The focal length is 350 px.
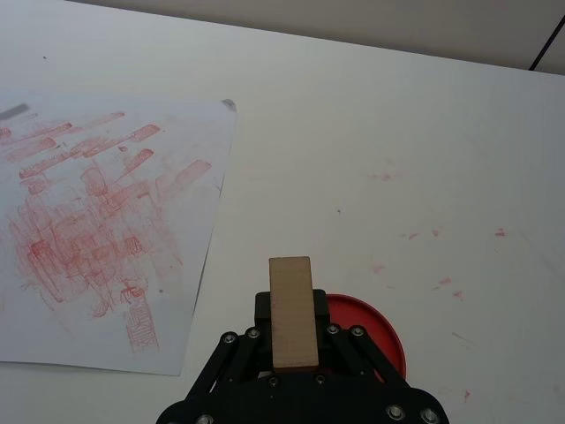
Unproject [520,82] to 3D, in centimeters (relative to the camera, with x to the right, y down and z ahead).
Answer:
(23.0, -12.6, 33.4)

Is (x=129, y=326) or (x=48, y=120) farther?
(x=48, y=120)

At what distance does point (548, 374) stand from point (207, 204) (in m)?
0.21

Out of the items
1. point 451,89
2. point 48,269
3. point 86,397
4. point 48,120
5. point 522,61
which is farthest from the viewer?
point 522,61

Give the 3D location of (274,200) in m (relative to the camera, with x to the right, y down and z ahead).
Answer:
(-0.007, -0.008, 0.228)

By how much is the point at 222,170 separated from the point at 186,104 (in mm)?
77

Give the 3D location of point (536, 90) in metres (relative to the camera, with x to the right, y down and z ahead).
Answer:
(0.240, -0.116, 0.328)

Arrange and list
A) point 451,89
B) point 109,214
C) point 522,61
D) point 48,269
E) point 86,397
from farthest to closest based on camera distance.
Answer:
1. point 522,61
2. point 451,89
3. point 109,214
4. point 48,269
5. point 86,397

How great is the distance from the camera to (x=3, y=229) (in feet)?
0.66

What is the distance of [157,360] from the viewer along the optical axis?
167mm

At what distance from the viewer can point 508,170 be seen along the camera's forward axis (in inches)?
10.30

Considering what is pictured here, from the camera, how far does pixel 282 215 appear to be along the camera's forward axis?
0.22m

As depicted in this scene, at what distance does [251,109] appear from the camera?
0.28m

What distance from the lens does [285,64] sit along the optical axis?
32.1 cm

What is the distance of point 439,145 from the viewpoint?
0.27 meters

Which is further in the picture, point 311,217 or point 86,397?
point 311,217

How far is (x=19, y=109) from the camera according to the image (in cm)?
26.0

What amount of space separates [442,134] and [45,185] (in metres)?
0.29

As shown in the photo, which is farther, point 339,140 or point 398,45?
point 398,45

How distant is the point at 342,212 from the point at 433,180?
0.250 feet

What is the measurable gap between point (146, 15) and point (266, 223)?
284mm

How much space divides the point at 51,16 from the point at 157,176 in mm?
246

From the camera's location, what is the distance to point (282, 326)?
139mm
